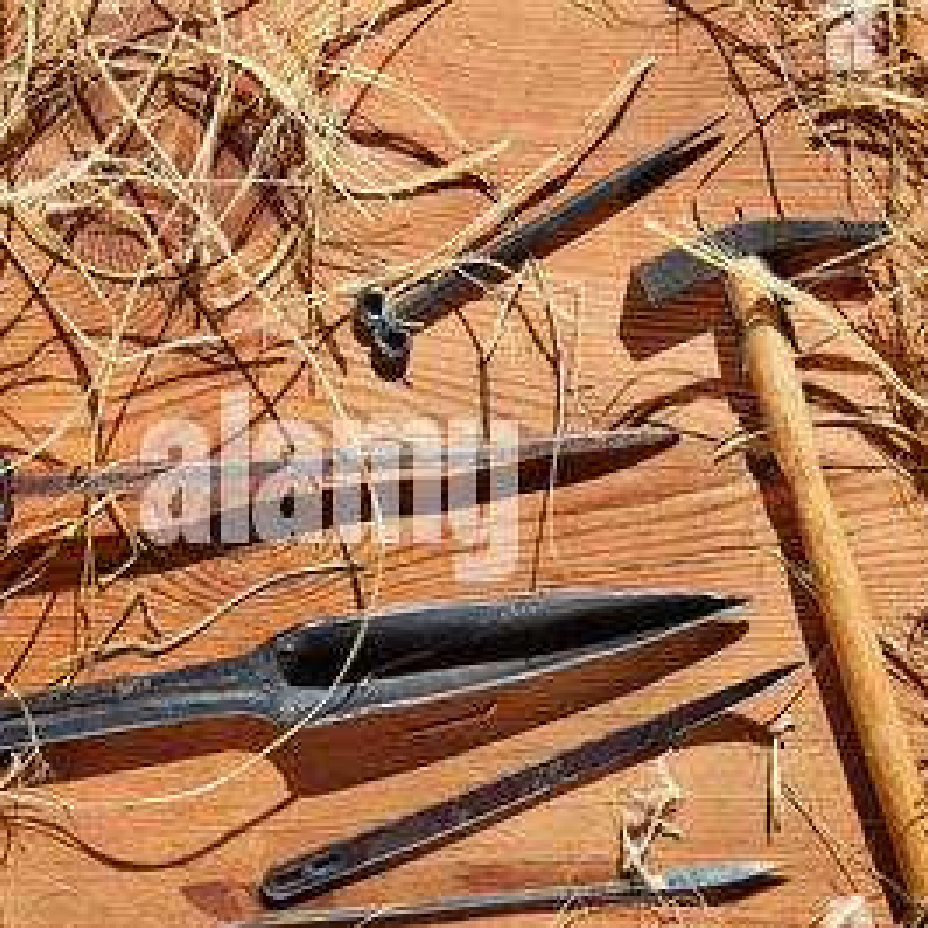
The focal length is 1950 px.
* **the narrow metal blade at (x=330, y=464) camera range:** 750 mm
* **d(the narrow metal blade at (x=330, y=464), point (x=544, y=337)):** 97 mm
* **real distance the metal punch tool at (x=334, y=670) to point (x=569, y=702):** 92 mm
